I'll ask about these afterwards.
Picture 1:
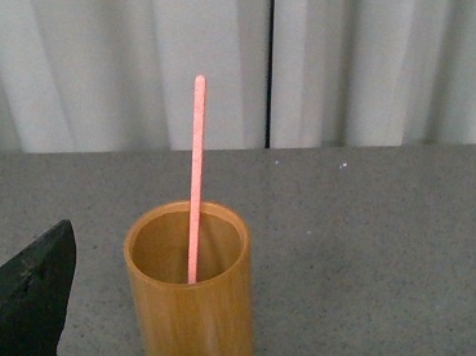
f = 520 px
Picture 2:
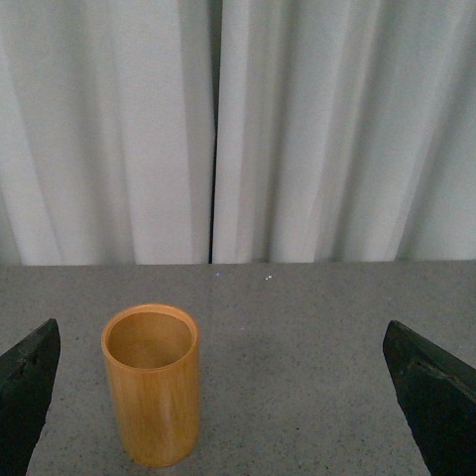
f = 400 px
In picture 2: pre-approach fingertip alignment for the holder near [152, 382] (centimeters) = left: 3.1, down: 17.3
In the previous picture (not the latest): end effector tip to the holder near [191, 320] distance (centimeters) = 23.4
